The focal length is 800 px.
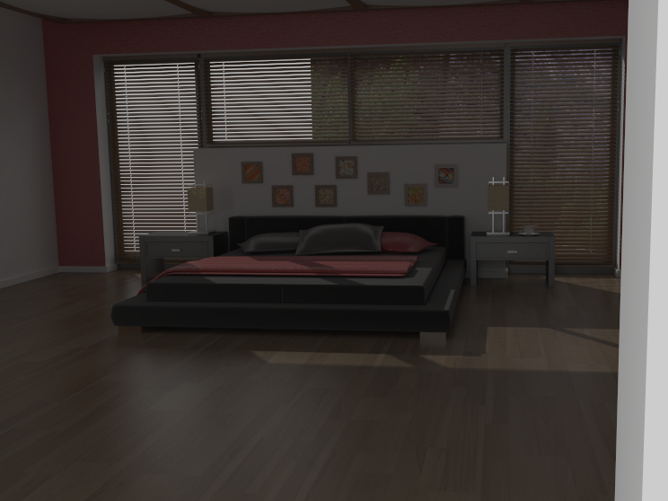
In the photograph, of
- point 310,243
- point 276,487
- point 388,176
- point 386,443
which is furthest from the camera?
point 388,176

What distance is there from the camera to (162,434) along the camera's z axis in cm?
332

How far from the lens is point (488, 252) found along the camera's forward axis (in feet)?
21.9

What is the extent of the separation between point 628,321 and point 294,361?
3.53m

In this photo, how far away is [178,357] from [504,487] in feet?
7.86

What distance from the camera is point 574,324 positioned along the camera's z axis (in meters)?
5.15

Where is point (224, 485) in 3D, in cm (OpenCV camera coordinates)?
(-38, 82, 279)

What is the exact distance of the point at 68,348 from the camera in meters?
4.85

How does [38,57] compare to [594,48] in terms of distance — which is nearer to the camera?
[594,48]

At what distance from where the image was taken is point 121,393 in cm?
391

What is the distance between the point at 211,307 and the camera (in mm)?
5089

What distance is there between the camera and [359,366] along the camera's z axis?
427 centimetres

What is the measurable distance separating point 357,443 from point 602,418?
1.07 metres

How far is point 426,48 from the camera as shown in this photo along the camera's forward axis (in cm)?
725

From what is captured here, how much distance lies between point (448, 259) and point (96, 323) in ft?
9.97

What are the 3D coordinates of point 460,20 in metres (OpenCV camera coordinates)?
(1.11, -2.03, 7.01)

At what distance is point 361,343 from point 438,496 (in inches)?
86.1

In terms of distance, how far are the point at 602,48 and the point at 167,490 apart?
19.1 feet

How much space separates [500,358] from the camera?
4.35 m

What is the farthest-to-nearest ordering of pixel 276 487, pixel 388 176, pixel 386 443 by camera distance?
pixel 388 176 → pixel 386 443 → pixel 276 487

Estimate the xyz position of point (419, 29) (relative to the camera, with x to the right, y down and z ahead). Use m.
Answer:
(0.77, -1.97, 7.09)

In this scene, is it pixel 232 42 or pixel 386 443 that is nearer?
pixel 386 443

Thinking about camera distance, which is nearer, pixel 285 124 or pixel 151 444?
pixel 151 444
